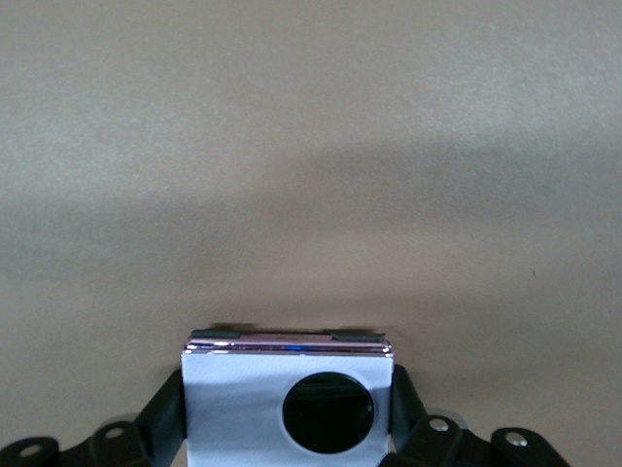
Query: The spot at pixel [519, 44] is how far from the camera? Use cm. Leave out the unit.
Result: 12.1
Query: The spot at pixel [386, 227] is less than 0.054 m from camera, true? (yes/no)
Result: no
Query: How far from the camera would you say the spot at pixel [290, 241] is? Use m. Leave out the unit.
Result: 0.133
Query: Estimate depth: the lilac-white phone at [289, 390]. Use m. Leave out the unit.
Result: 0.129
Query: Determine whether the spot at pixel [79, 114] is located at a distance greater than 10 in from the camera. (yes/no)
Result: no
